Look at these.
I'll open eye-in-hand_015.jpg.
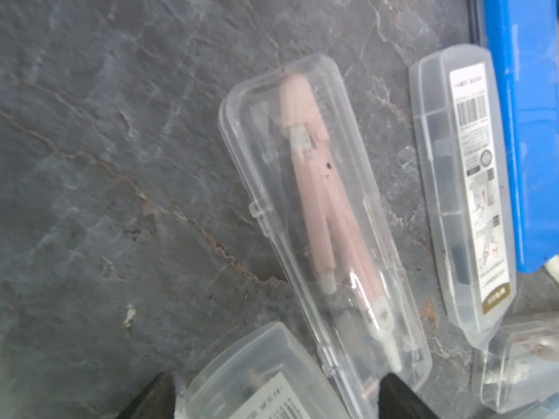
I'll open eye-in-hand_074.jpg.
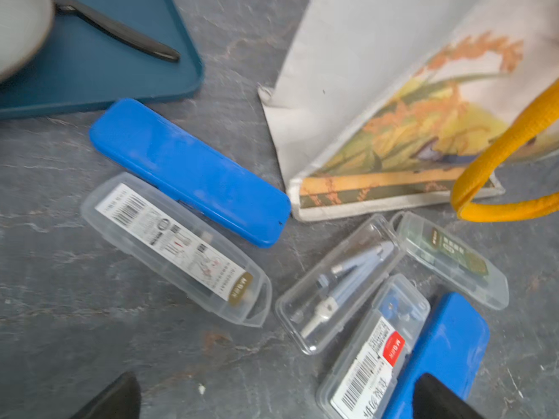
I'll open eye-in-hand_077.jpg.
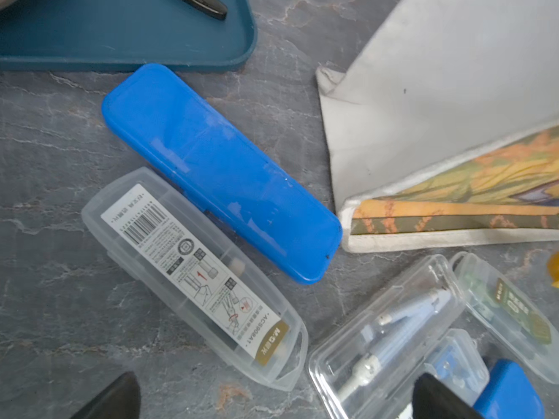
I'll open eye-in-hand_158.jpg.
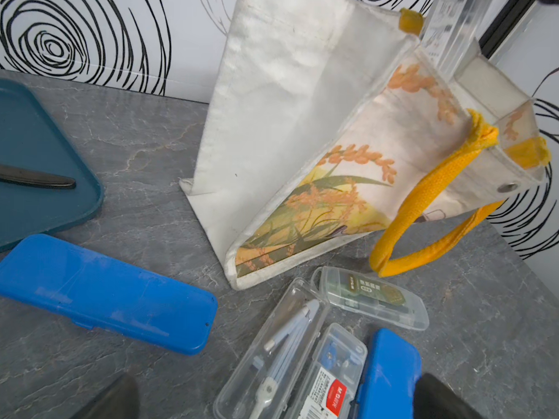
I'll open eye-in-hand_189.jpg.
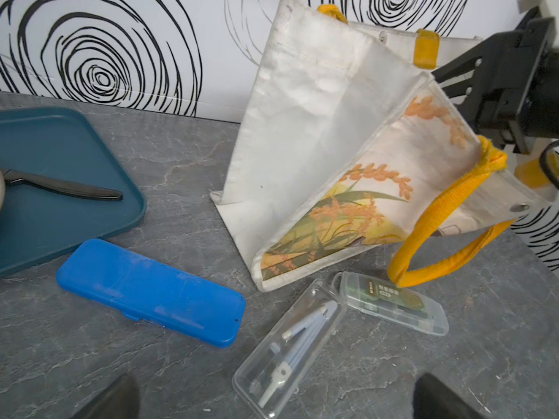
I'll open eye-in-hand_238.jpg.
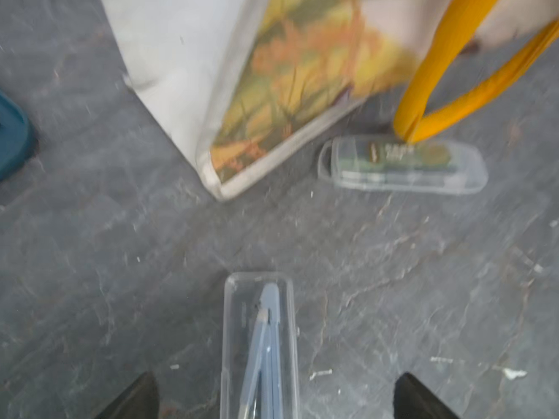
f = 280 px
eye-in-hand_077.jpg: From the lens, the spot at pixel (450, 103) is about 7.1 inches away.
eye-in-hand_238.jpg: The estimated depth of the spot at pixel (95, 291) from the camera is 7.2 inches.
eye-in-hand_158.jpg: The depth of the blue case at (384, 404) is 9.3 inches.
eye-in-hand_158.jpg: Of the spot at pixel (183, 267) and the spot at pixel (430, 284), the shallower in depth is the spot at pixel (183, 267).
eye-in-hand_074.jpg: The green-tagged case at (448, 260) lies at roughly 11.0 inches from the camera.
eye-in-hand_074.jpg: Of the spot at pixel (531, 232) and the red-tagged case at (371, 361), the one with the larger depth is the spot at pixel (531, 232).
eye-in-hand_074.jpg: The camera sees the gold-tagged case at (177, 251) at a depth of 7.5 inches.
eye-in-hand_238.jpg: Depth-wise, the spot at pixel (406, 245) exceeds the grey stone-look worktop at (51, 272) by 1.4 inches.
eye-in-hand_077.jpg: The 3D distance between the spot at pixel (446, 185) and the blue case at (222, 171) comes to 5.5 inches.
